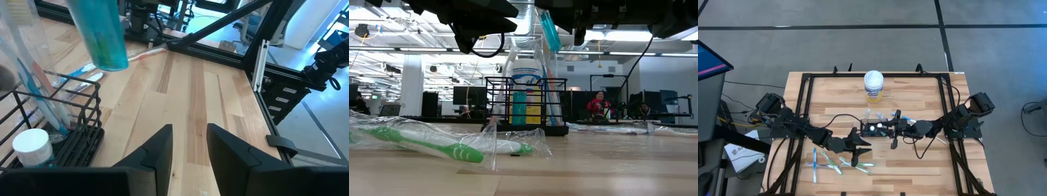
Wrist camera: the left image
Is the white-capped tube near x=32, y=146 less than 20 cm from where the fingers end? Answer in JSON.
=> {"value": true}
